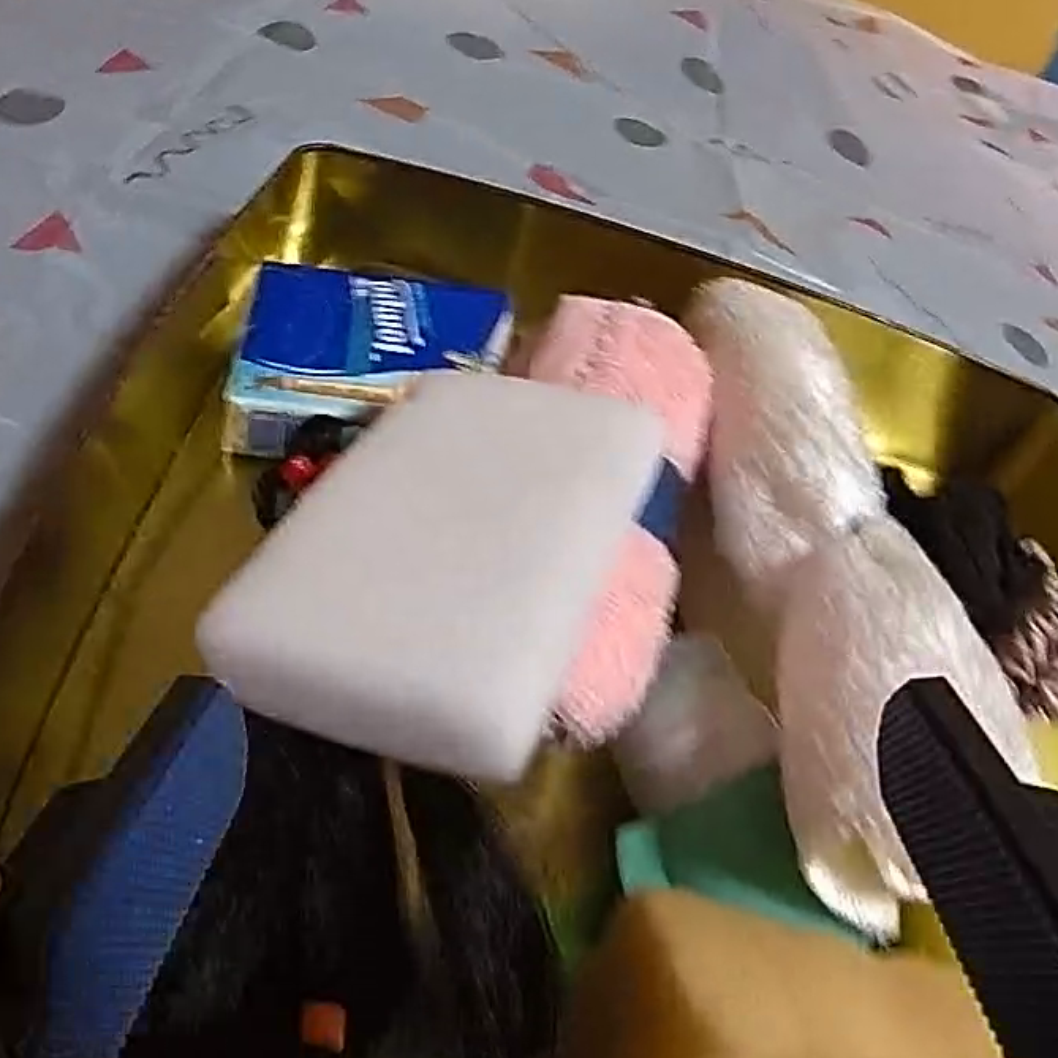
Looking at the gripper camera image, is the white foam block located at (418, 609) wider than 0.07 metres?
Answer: No.
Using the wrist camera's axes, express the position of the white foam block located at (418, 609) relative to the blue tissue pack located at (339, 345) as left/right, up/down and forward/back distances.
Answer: Right by 0.034 metres; down by 0.050 metres; back by 0.092 metres.
